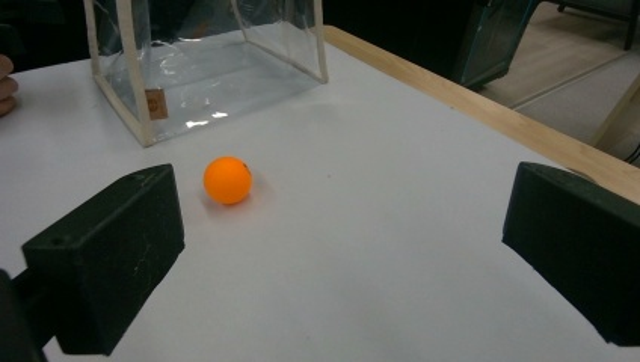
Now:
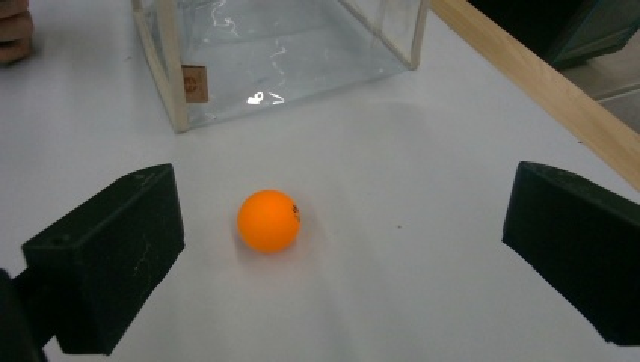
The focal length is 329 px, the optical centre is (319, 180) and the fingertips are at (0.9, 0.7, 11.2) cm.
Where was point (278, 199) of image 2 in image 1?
[232, 160]
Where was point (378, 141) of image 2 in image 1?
[305, 129]
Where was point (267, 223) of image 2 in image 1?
[226, 176]
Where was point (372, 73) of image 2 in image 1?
[293, 89]
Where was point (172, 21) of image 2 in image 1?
[135, 61]
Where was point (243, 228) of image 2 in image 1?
[209, 185]
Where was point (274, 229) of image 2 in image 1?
[232, 181]
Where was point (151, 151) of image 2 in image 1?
[125, 162]
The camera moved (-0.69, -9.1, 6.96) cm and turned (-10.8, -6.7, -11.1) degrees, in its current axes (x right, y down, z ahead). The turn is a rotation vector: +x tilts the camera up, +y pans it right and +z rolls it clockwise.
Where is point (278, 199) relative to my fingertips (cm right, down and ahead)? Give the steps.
In image 1: (232, 160)
Lens distortion: small
Corrected for the turn = (232, 160) rotated by (10.8, 6.7, 11.1) degrees = (281, 85)
Parallax in y = 85 - 199 = -114 px
Pixels from centre = 85 - 180 = -95 px
Depth = (focal length * move down - pixels from centre * move ahead) / parallax = (329 * (-9.1) - (-95) * 6.96) / (-114) = (-2993.9 - (-661.2)) / (-114) = -2332.7 / (-114) = 20.5 cm
Right of the camera = (x - centre x) * depth / focal length = (278 - 319) * 20.5 / 329 = -2.6 cm
Down from the camera = (y - centre y) * depth / focal length = (199 - 180) * 20.5 / 329 = 1.2 cm
From the fingertips = (right, down, depth) - fingertips = (-2.6, 1.2, 20.5) - (0.9, 0.7, 11.2) = (-3.5, 0.5, 9.3) cm
Between the fingers? no
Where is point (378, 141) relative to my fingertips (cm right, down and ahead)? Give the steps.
In image 1: (305, 129)
Lens distortion: small
Corrected for the turn = (305, 129) rotated by (10.8, 6.7, 11.1) degrees = (361, 65)
Parallax in y = 65 - 141 = -76 px
Pixels from centre = 65 - 180 = -115 px
Depth = (focal length * move down - pixels from centre * move ahead) / parallax = (329 * (-9.1) - (-115) * 6.96) / (-76) = (-2993.9 - (-800.4)) / (-76) = -2193.5 / (-76) = 28.9 cm
Right of the camera = (x - centre x) * depth / focal length = (378 - 319) * 28.9 / 329 = 5.2 cm
Down from the camera = (y - centre y) * depth / focal length = (141 - 180) * 28.9 / 329 = -3.4 cm
From the fingertips = (right, down, depth) - fingertips = (5.2, -3.4, 28.9) - (0.9, 0.7, 11.2) = (4.3, -4.1, 17.7) cm
Between the fingers? no
